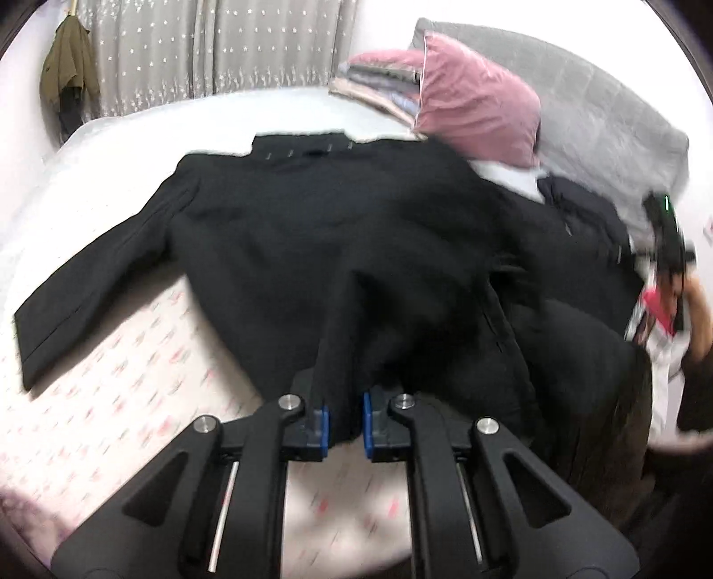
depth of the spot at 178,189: 33.0 centimetres
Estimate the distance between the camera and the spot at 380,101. 94.4 centimetres
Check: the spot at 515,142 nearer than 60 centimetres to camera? no
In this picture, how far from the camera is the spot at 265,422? 7.2 centimetres
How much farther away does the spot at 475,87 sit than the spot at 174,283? 32.6 centimetres
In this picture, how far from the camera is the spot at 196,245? 26.9 centimetres
